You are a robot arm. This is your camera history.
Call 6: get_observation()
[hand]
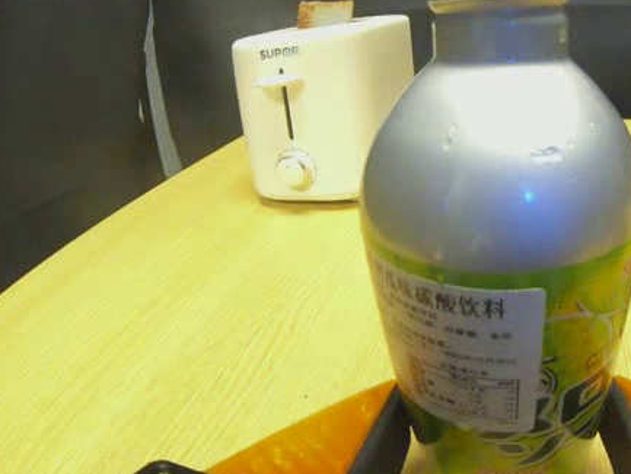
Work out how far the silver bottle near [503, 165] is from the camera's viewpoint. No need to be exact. 0.07m.
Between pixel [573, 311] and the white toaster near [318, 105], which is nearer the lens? Pixel [573, 311].
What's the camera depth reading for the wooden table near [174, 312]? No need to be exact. 0.31m.
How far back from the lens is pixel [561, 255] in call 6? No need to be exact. 0.07m.
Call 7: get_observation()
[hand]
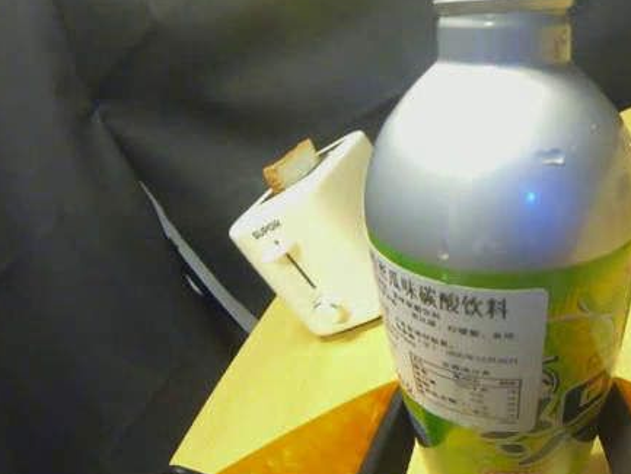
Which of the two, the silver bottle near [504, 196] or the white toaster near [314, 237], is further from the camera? The white toaster.
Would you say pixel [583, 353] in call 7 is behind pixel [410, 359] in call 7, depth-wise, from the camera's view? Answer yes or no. No.
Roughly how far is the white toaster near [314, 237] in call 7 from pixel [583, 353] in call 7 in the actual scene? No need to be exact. 0.33m.
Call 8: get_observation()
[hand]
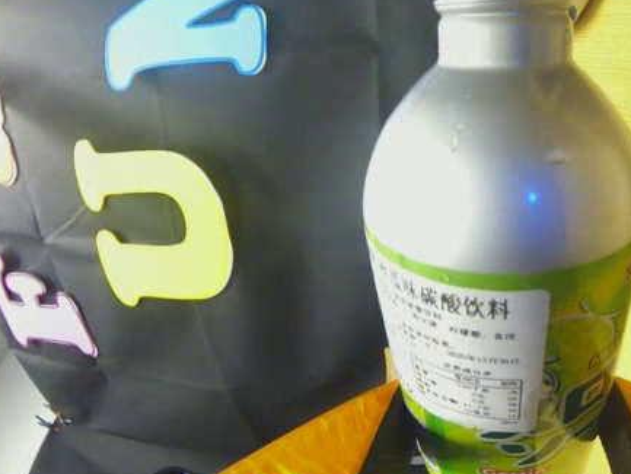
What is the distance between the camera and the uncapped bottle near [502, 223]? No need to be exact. 0.07m.
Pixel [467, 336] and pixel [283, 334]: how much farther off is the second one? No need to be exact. 0.71m.
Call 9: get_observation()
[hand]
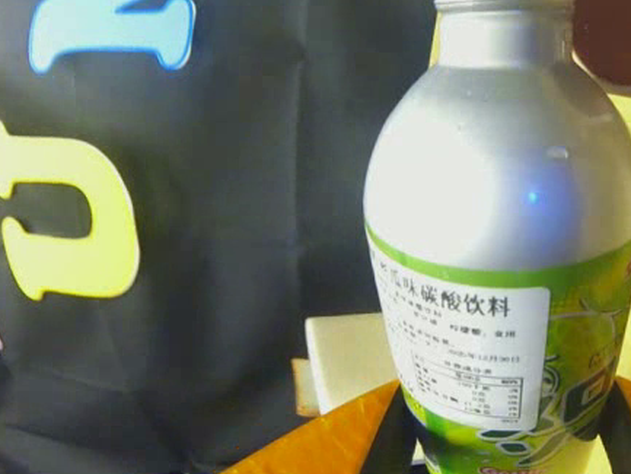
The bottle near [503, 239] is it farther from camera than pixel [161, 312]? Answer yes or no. No.
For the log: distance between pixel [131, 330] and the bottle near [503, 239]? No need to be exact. 0.80m.
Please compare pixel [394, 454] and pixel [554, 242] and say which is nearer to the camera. Pixel [554, 242].
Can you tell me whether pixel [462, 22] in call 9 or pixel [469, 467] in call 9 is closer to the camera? Pixel [462, 22] in call 9.
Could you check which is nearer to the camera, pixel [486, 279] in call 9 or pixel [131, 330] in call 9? Pixel [486, 279] in call 9.
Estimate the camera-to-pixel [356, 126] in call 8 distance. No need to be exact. 0.64m.
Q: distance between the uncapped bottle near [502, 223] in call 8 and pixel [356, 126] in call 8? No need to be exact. 0.59m.
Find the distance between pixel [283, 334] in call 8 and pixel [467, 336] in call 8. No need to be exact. 0.73m.
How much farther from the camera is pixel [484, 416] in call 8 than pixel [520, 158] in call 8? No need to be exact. 0.03m.
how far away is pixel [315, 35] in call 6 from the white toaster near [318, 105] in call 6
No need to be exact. 0.06m.
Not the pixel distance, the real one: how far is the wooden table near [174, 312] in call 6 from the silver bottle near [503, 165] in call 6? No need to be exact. 0.28m.
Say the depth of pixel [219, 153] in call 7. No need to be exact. 0.81m.
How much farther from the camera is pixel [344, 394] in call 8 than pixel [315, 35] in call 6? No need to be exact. 0.51m.
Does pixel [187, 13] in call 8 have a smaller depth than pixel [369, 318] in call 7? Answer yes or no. No.
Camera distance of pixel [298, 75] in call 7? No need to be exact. 0.69m.
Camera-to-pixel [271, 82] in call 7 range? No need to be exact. 0.71m.
